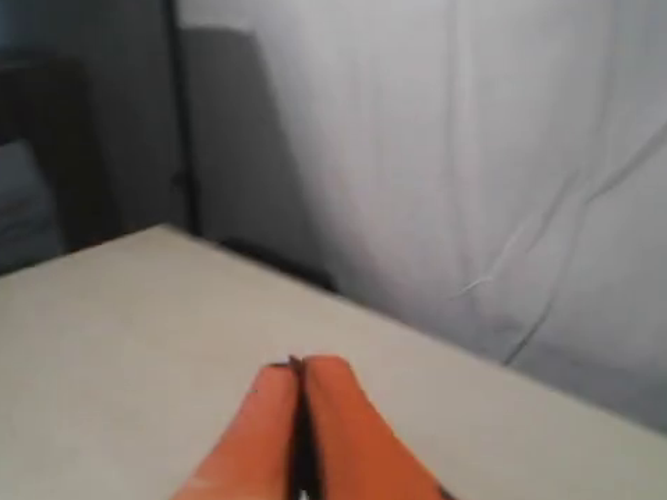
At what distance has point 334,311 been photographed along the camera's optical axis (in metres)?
0.891

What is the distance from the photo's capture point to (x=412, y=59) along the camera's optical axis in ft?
2.421

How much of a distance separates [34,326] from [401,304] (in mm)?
461

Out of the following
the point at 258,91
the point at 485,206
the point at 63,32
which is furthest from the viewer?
the point at 63,32

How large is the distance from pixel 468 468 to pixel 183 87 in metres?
0.715

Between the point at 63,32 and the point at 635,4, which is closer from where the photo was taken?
the point at 635,4

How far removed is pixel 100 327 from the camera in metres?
0.839

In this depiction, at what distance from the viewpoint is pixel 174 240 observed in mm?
1105

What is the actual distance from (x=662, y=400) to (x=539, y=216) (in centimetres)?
20.9

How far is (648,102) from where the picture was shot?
1.955ft

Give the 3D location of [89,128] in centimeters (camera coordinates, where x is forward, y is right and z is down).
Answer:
(159.2, -57.5, -28.6)

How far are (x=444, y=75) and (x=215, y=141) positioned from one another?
45.3cm

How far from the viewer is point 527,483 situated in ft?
2.016

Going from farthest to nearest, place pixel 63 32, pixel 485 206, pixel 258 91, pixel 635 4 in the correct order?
1. pixel 63 32
2. pixel 258 91
3. pixel 485 206
4. pixel 635 4

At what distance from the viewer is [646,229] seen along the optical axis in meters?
0.638

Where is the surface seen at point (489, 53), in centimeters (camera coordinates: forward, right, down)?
(67.5, 15.2, -19.2)

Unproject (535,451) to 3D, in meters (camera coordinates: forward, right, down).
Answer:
(0.653, 0.185, 0.185)

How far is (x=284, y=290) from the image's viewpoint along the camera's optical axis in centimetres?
94.0

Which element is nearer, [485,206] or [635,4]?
[635,4]

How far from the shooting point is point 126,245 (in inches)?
42.52

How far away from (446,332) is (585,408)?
0.187 metres

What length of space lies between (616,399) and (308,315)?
1.183ft
